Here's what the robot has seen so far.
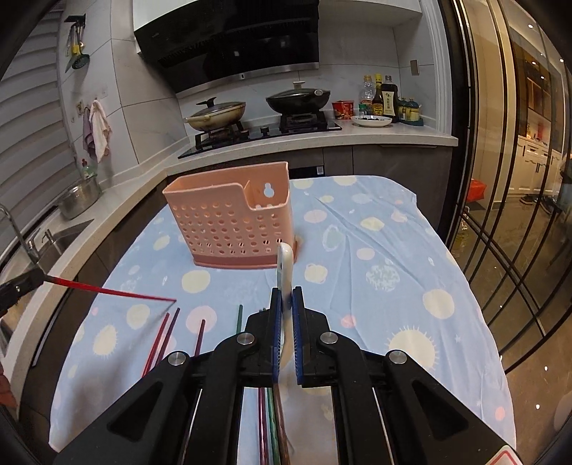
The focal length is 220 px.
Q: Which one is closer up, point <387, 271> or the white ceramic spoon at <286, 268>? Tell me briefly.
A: The white ceramic spoon at <286, 268>, I think.
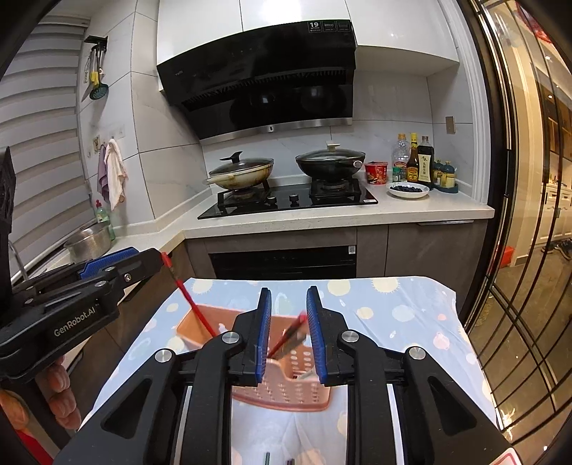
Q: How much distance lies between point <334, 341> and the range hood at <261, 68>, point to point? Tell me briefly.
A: Roughly 101.4 cm in a straight line.
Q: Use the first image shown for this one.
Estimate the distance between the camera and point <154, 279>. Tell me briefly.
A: 35.3 cm from the camera.
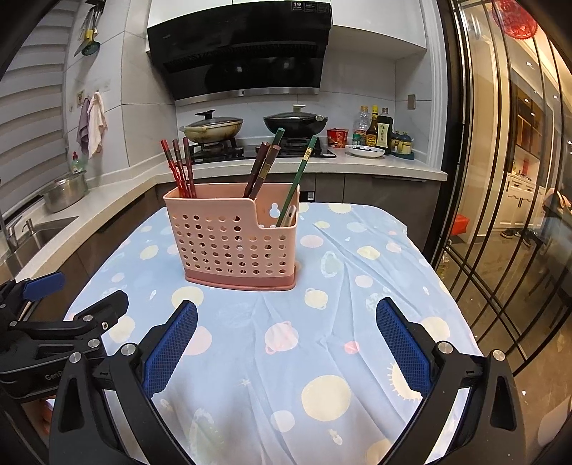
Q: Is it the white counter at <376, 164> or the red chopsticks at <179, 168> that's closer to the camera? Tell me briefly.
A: Looks like the red chopsticks.
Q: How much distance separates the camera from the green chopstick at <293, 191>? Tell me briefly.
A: 30.0 cm, roughly.
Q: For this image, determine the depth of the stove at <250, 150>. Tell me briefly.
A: About 94.4 cm.
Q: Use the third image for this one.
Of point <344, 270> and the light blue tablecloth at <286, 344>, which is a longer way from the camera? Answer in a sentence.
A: Point <344, 270> is farther.
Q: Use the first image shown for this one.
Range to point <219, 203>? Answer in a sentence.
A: It's roughly 28.4 cm from the lens.
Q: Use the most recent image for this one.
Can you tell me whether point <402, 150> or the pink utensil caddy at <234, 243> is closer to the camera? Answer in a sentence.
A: The pink utensil caddy at <234, 243> is nearer.
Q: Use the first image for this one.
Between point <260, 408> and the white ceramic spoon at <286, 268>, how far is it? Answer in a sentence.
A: It's about 17.4 cm.
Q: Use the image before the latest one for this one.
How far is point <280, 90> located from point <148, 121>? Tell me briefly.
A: Around 65.4 cm.
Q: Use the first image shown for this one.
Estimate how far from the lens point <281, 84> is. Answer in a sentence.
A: Point <281, 84> sits about 109.5 cm away.
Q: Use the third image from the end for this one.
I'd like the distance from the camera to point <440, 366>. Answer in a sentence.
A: It's about 17.4 cm away.
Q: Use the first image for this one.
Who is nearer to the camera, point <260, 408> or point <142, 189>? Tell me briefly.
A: Point <260, 408>, by the look of it.
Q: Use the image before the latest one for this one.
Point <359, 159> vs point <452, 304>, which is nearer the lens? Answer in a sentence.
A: The nearer one is point <452, 304>.
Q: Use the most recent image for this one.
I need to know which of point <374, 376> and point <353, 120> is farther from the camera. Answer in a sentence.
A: Point <353, 120> is farther.
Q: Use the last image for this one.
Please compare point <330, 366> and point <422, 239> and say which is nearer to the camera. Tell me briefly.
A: Closer: point <330, 366>
